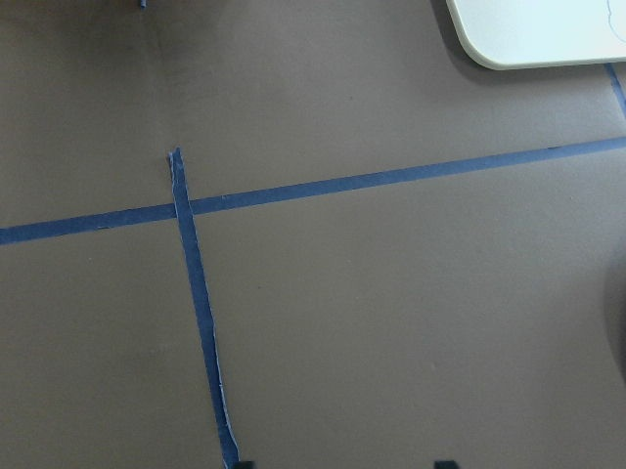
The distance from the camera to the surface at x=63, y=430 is 24.6 cm.
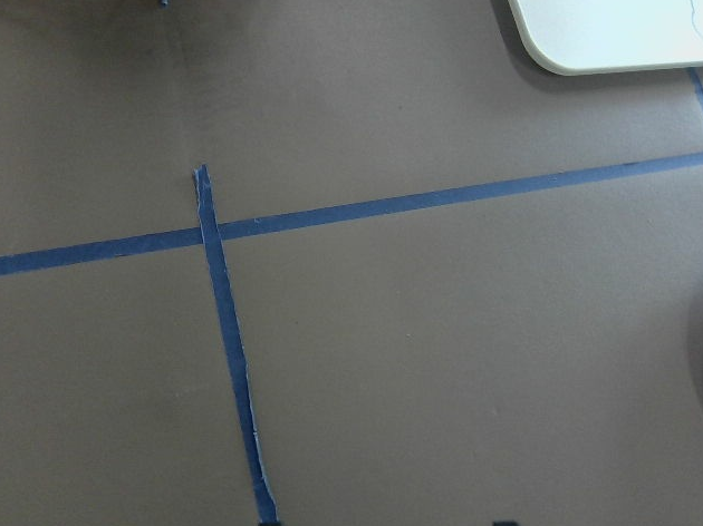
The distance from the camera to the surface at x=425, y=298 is 31.5 cm.
